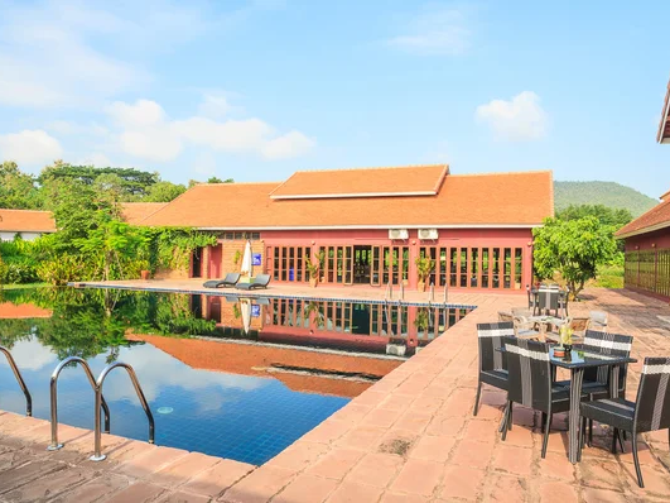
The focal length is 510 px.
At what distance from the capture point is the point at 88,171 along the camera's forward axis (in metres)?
62.2

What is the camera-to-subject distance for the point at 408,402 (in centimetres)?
585

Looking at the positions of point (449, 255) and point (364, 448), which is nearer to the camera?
point (364, 448)

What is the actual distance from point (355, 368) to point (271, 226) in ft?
51.0

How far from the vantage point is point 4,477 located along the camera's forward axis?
376cm

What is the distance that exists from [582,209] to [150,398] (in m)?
64.9

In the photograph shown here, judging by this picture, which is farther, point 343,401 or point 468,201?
point 468,201

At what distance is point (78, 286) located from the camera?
22.1m

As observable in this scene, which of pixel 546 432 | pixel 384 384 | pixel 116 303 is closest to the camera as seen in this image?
pixel 546 432

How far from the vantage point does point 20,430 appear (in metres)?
4.76

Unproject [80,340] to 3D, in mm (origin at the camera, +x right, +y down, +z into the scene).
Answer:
(-5504, 1920, 10820)

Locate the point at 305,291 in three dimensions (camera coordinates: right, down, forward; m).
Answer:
(-1.17, 1.59, 20.32)

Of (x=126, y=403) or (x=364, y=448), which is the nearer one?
(x=364, y=448)

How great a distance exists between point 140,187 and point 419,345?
5919cm

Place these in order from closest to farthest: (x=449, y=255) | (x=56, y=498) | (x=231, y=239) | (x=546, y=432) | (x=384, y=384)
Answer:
(x=56, y=498), (x=546, y=432), (x=384, y=384), (x=449, y=255), (x=231, y=239)

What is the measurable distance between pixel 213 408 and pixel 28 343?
20.7ft

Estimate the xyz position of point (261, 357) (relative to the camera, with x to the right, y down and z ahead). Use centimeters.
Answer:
(-135, 194, 933)

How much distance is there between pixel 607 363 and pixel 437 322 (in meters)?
8.67

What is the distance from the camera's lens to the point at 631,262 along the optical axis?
26.2 metres

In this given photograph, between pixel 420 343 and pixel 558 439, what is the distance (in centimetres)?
574

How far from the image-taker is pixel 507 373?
4838 millimetres

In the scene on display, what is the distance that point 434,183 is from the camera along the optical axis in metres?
24.4

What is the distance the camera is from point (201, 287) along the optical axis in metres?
21.6
